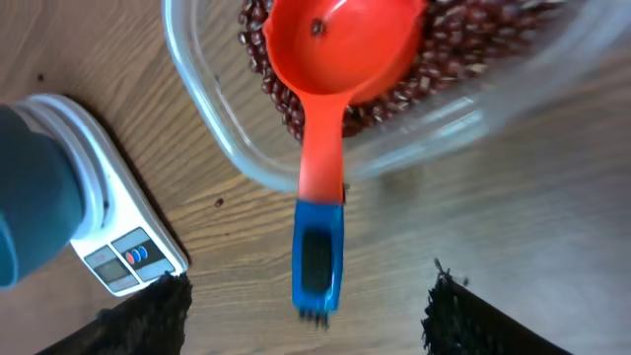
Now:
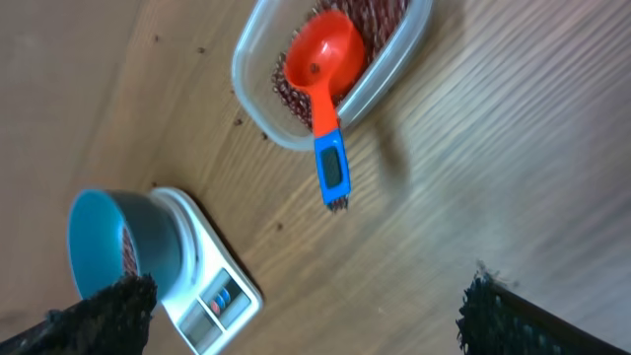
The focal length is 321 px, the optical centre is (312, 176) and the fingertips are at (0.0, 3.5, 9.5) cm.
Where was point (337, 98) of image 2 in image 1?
[353, 112]
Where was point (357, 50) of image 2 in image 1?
[407, 54]
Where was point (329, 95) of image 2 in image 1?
[341, 125]
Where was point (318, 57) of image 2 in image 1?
[331, 12]
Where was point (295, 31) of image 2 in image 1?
out of view
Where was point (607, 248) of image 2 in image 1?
out of view
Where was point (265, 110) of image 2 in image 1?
[219, 92]
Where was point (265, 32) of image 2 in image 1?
out of view
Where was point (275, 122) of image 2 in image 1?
[234, 116]
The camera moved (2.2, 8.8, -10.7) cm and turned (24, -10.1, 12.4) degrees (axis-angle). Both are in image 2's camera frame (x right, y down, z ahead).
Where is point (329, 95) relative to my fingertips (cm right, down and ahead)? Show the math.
Same point in image 1: (341, 125)
Lens distortion: small
Without the rotation = (341, 125) rotated by (-24, 10.1, -12.4) degrees = (404, 250)
Disparity in y = 250 − 95 = 155 px
Pixels from centre = 250 − 176 = 74 px
Depth = (focal length × move down − pixels from centre × move ahead) / disparity = (321 × 8.8 − 74 × (-10.7)) / 155 = (2824.8 − (-791.8)) / 155 = 3616.6 / 155 = 23.3 cm
Right of the camera = (x − centre x) × depth / focal length = (329 − 312) × 23.3 / 321 = 1.2 cm
Down from the camera = (y − centre y) × depth / focal length = (95 − 176) × 23.3 / 321 = -5.9 cm
Offset = (right, down, depth) − fingertips = (1.2, -5.9, 23.3) − (0.0, 3.5, 9.5) = (1.2, -9.4, 13.8) cm
Would the fingertips close on that exact spot? no
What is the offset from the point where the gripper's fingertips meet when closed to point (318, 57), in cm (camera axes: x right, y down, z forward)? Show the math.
Same point in image 1: (331, 12)
Lens distortion: small
Without the rotation = (331, 12) rotated by (-24, 10.1, -12.4) degrees = (365, 151)
Disparity in y = 151 − 57 = 94 px
Pixels from centre = 151 − 176 = -25 px
Depth = (focal length × move down − pixels from centre × move ahead) / disparity = (321 × 8.8 − (-25) × (-10.7)) / 94 = (2824.8 − 267.5) / 94 = 2557.3 / 94 = 27.2 cm
Right of the camera = (x − centre x) × depth / focal length = (318 − 312) × 27.2 / 321 = 0.5 cm
Down from the camera = (y − centre y) × depth / focal length = (57 − 176) × 27.2 / 321 = -10.1 cm
Offset = (right, down, depth) − fingertips = (0.5, -10.1, 27.2) − (0.0, 3.5, 9.5) = (0.5, -13.6, 17.7) cm
Would the fingertips close on that exact spot? no
